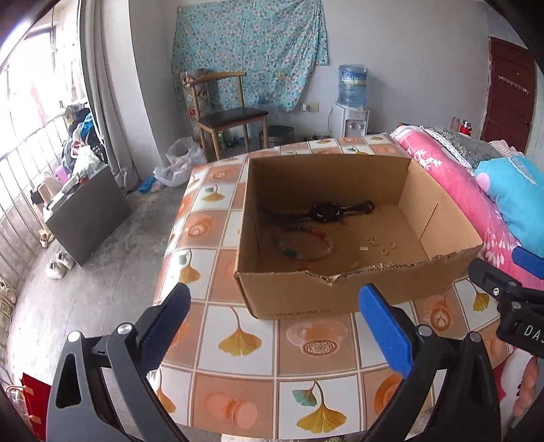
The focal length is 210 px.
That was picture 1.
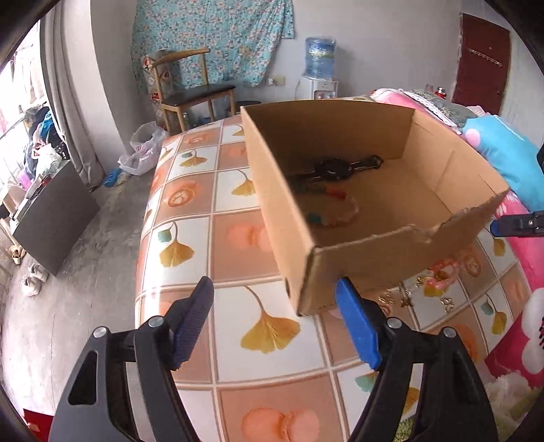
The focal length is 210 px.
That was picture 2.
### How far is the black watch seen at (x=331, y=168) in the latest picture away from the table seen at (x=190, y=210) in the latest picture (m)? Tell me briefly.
I'd say 0.207 m.

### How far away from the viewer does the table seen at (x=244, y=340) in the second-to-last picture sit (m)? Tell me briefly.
The camera is 0.223 m from the table seen at (x=244, y=340) in the second-to-last picture.

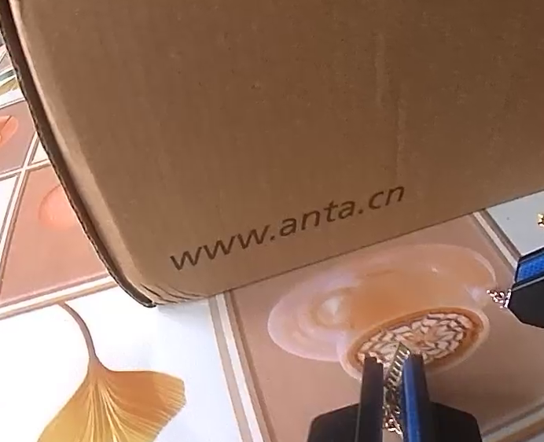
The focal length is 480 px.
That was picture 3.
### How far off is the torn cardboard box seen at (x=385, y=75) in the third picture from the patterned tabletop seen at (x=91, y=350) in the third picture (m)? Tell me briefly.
Roughly 0.121 m in a straight line.

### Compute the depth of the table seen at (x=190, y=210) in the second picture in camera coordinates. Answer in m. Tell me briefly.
Looks like 0.265 m.

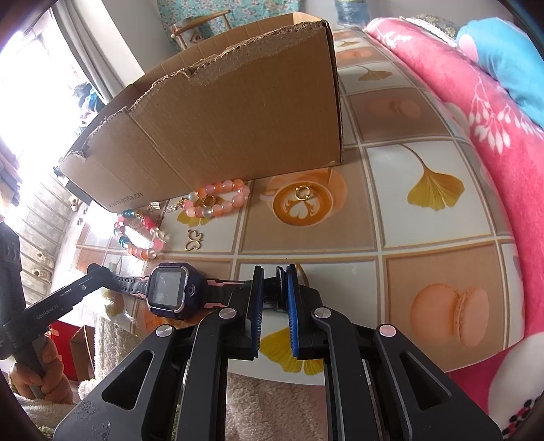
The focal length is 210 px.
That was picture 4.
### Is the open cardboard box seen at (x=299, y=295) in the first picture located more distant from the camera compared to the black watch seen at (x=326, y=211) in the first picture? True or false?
False.

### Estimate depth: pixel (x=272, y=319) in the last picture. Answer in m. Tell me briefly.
Pixel (x=272, y=319) in the last picture sits about 0.121 m away.

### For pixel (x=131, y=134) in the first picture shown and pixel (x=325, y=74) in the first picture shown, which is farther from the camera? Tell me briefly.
That would be pixel (x=325, y=74) in the first picture shown.

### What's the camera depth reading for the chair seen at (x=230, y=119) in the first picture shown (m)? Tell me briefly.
1.114 m or so.

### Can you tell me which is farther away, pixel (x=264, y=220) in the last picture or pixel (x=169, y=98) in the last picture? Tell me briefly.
Pixel (x=264, y=220) in the last picture is further.

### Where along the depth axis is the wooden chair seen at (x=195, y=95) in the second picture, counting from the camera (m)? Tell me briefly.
About 0.974 m from the camera.

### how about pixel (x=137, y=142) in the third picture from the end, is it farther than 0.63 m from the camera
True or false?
True.

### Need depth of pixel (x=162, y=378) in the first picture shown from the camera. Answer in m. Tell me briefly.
Close to 0.180 m.

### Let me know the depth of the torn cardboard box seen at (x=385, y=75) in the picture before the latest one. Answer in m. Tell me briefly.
Roughly 0.116 m from the viewpoint.

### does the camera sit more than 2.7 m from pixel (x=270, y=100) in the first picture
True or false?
False.

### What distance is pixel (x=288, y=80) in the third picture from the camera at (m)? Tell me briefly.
Around 0.112 m.

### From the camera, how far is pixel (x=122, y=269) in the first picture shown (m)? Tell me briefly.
It's 0.859 m away.

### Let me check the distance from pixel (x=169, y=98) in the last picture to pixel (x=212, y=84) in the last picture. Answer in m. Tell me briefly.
I get 0.030 m.

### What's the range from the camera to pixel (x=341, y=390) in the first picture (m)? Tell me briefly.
That's 0.168 m.

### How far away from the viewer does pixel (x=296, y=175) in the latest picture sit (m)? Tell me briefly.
Somewhere near 0.166 m.

